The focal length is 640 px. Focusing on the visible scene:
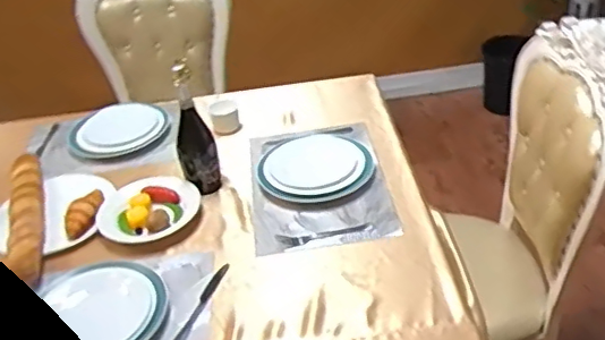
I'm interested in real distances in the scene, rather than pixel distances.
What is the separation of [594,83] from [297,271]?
0.717 metres

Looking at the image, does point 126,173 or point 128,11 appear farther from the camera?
point 128,11

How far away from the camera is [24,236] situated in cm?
134.4

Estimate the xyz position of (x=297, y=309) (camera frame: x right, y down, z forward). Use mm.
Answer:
(-9, 257, 1177)

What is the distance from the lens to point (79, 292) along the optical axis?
1.231 m

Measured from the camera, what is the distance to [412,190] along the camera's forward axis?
1403 mm

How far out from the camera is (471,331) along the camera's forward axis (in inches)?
43.05

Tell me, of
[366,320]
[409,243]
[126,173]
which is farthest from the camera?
[126,173]

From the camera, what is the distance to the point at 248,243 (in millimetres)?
1342

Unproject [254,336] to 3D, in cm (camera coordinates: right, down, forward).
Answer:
(-8.6, 29.5, 114.1)

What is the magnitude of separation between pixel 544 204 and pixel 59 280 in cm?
104.2

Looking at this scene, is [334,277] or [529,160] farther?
[529,160]

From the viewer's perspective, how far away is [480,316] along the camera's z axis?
1.466 m

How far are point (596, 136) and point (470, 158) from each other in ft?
4.371

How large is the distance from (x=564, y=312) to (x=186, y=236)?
4.774ft

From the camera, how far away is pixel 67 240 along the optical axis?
136.6 cm

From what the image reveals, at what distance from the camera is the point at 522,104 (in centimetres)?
160.9

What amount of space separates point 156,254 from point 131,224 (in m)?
0.105

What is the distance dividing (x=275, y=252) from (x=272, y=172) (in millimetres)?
274

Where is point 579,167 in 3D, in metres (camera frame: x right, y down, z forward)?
(0.579, -0.006, 1.342)

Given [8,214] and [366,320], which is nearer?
[366,320]

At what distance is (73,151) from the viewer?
1.662 metres

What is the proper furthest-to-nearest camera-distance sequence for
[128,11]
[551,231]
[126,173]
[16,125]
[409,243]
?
[128,11] → [16,125] → [126,173] → [551,231] → [409,243]
